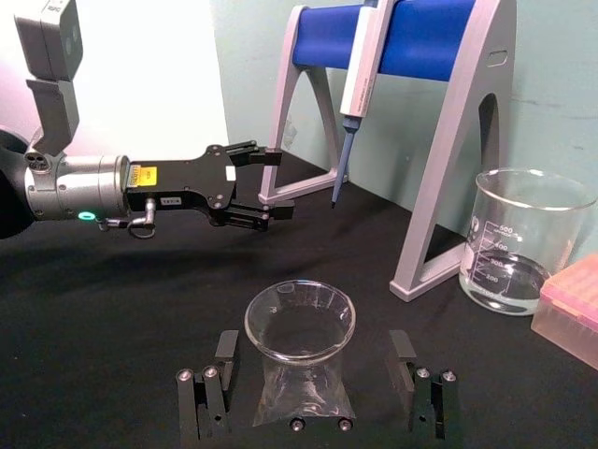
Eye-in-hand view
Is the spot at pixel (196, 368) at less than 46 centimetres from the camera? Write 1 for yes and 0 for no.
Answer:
1
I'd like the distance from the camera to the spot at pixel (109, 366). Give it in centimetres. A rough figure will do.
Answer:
31 centimetres
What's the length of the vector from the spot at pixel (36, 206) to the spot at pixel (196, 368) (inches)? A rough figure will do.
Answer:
7 inches
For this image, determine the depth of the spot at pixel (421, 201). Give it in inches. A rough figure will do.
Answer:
14 inches
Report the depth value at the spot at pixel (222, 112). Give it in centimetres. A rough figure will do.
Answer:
107 centimetres
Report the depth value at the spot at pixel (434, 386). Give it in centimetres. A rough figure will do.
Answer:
14 centimetres
